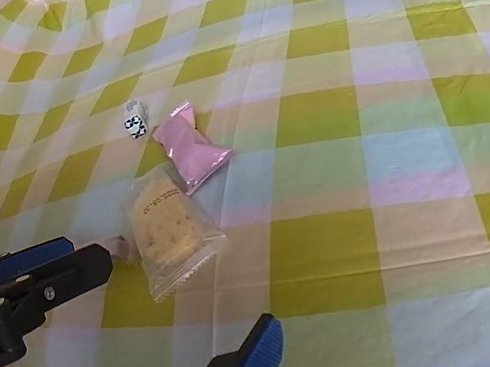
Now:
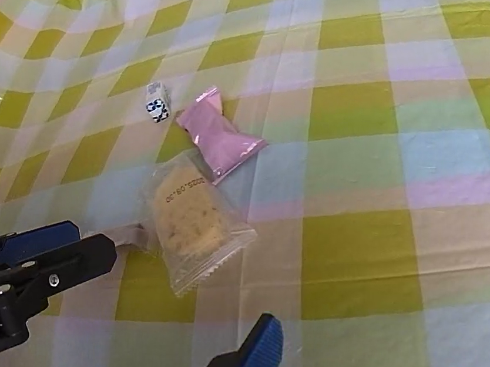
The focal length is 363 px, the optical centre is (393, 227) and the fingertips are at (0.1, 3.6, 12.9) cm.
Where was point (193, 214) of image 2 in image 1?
[169, 223]
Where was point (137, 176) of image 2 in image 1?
[118, 191]
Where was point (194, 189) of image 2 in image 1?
[169, 200]
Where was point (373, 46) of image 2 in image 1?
[338, 52]
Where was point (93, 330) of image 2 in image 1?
[82, 338]
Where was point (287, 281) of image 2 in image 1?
[257, 282]
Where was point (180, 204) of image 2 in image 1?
[157, 215]
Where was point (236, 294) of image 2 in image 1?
[210, 297]
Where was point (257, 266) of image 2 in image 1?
[228, 270]
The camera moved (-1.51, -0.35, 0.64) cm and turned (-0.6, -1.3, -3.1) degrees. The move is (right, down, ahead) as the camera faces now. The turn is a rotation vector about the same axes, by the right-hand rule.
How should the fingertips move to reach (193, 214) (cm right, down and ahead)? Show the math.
In image 1: (169, 223)
Lens distortion: too large to triangulate
Estimated depth ≈ 17.2 cm
Right of the camera ≈ -10.6 cm
Down from the camera ≈ -0.7 cm
Offset = (right, down, depth) − fingertips = (-10.6, -0.7, 17.2) − (0.1, 3.6, 12.9) = (-10.7, -4.3, 4.3) cm
Would the fingertips close on that exact spot? no
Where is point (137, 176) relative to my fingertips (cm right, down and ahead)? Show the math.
In image 1: (118, 191)
Lens distortion: too large to triangulate
Estimated depth ≈ 20.9 cm
Right of the camera ≈ -18.1 cm
Down from the camera ≈ -3.6 cm
Offset = (right, down, depth) − fingertips = (-18.1, -3.6, 20.9) − (0.1, 3.6, 12.9) = (-18.2, -7.2, 8.0) cm
Would the fingertips close on that exact spot? no
